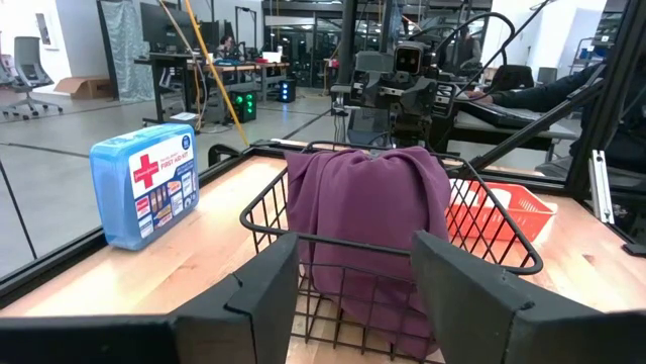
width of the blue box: 0.146 m.
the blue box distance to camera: 0.392 m.
